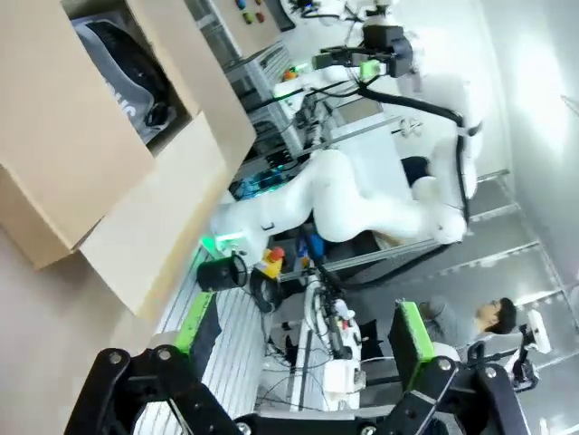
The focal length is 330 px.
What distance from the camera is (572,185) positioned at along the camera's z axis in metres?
1.81

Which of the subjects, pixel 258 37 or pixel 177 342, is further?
pixel 258 37

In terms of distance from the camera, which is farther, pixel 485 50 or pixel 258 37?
pixel 485 50

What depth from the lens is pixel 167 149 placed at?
0.42m

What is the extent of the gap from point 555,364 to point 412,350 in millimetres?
2772

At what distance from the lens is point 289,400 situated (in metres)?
0.90

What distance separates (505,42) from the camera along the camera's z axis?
2.13 m

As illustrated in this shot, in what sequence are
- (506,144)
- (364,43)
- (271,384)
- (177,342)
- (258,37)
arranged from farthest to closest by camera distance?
1. (506,144)
2. (258,37)
3. (271,384)
4. (364,43)
5. (177,342)

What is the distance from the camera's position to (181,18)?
0.72 meters

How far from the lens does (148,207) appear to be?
1.208ft

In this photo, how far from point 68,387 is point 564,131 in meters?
2.86

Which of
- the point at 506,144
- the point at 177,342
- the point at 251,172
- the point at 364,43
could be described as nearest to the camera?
the point at 177,342

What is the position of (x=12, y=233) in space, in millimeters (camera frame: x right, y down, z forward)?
(-304, 12, 267)

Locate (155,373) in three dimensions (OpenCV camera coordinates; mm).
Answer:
(-44, 49, 93)

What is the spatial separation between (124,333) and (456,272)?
2891mm

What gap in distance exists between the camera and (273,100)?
162.7 centimetres

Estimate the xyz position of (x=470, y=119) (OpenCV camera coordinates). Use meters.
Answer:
(0.359, -0.204, 0.561)

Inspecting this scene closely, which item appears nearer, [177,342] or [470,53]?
[177,342]

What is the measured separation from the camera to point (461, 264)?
2704mm

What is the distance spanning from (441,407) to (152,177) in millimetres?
384

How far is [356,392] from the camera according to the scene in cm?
108.5

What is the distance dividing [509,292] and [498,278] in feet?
0.58

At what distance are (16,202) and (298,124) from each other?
1.77 metres
